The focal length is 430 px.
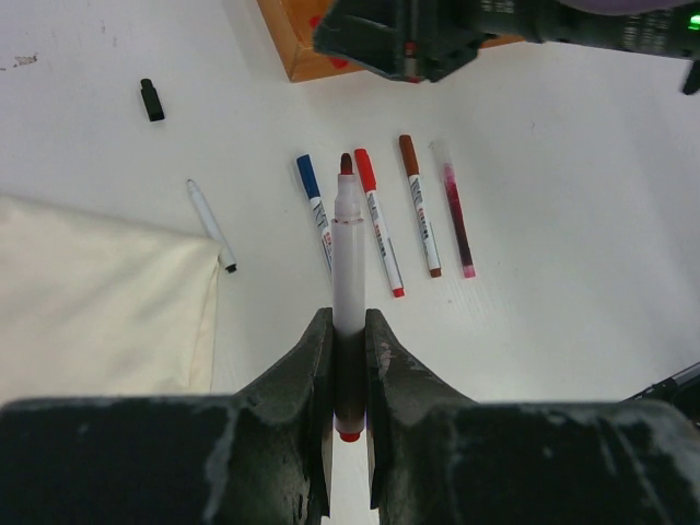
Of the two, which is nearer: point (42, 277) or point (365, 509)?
point (42, 277)

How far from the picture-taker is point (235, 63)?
1.266 feet

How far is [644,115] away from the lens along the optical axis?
54.0 centimetres

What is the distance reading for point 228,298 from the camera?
13.33 inches

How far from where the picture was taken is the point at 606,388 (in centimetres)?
42.9

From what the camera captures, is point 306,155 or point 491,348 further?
point 491,348

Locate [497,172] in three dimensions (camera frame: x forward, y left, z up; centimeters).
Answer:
(44.8, -14.8, 9.4)

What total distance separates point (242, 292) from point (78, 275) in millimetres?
115

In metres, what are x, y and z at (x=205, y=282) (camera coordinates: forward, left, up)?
(0.320, 0.114, -0.016)

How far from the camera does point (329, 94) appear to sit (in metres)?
0.408

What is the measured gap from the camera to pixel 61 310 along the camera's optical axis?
292 mm

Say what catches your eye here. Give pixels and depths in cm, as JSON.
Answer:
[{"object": "cloth", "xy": [98, 306], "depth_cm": 29.9}, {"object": "bare pen", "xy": [208, 224], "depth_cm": 34.1}]

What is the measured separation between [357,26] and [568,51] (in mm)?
409

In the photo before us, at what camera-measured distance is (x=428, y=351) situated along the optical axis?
0.380m

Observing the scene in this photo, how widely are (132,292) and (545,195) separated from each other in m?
0.408

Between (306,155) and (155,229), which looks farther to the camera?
(306,155)

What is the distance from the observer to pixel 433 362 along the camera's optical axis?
379 millimetres

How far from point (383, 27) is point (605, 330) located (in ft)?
1.260
